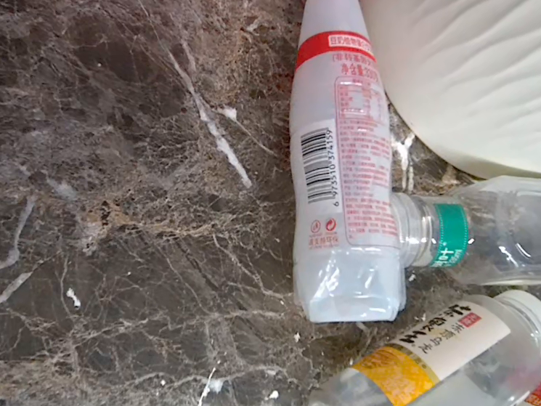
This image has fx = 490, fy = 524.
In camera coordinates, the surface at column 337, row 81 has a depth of 10.0in.
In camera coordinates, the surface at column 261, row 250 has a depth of 11.0in.
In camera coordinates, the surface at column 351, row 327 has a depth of 11.6in.
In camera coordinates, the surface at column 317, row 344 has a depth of 11.2in.
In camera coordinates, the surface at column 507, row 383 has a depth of 10.4in.
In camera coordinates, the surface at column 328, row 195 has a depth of 9.5in.
